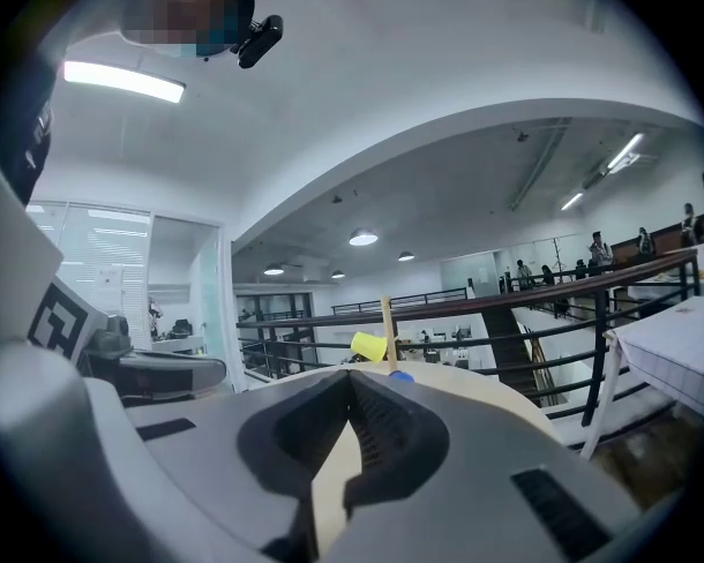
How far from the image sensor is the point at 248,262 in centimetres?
464.5

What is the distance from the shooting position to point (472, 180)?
10.366ft

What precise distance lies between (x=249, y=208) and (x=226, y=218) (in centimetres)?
43.1

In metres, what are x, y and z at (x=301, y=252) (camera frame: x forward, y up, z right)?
(5.562, 0.967, -1.643)

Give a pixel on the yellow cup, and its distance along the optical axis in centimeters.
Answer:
(368, 347), 43.3 centimeters

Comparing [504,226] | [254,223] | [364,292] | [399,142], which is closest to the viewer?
[399,142]

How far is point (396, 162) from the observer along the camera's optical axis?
103.98 inches

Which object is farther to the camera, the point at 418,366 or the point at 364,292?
the point at 364,292

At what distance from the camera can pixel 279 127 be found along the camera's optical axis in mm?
1743

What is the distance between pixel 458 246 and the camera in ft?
16.819

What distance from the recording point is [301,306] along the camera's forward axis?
653.1 centimetres

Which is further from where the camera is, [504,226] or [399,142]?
[504,226]

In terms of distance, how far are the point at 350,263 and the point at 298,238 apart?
2317 mm

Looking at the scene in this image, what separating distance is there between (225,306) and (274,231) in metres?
2.852

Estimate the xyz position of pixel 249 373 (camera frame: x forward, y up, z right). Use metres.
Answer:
(2.128, -1.316, -1.468)

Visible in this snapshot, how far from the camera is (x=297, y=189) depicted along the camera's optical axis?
4.903ft

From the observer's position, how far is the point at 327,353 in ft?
18.786

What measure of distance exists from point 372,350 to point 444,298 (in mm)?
5999
